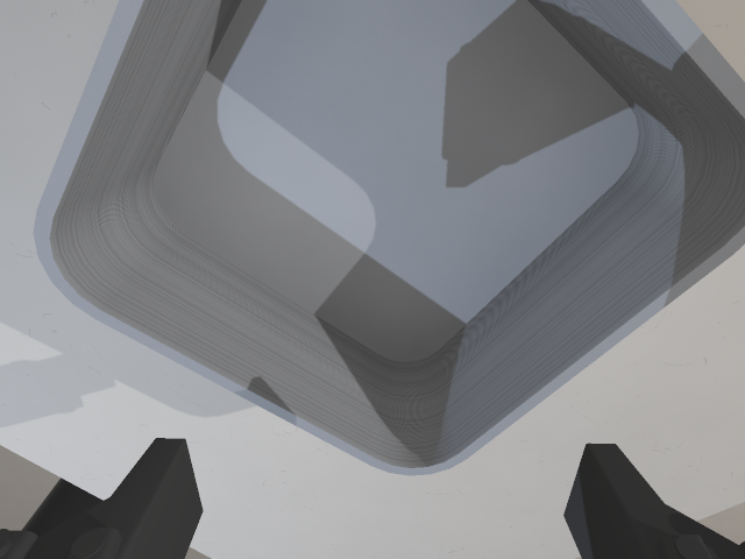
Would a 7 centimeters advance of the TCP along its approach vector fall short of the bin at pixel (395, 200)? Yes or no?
Yes
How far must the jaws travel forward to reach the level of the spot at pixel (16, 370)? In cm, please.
12.1 centimeters
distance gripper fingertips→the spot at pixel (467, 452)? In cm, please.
7.4 centimeters
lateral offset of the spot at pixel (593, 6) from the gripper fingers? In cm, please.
Right by 5.5 centimeters
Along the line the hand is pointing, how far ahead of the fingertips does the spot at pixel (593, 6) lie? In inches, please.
2.6 inches
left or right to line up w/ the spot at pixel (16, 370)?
Left
